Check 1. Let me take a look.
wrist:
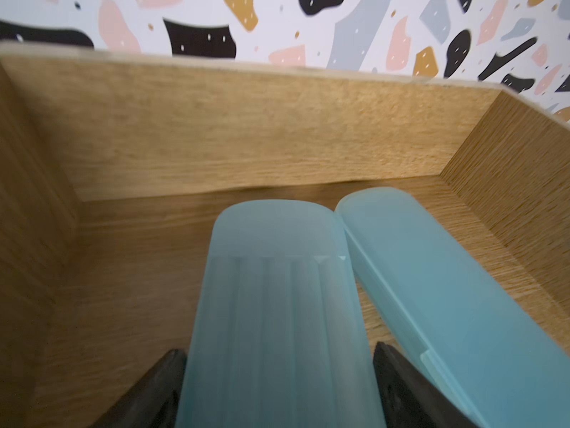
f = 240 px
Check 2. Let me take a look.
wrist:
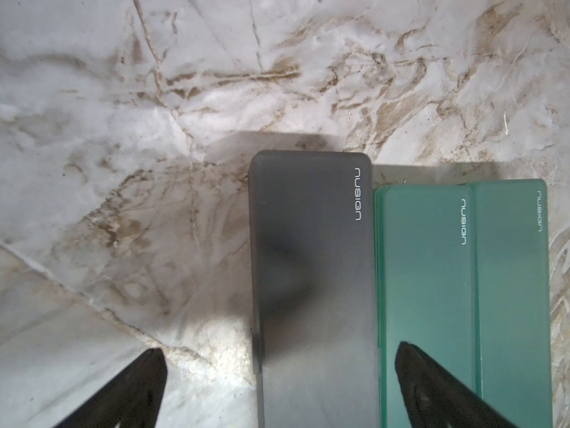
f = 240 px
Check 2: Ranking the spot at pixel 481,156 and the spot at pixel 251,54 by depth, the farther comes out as the spot at pixel 481,156.
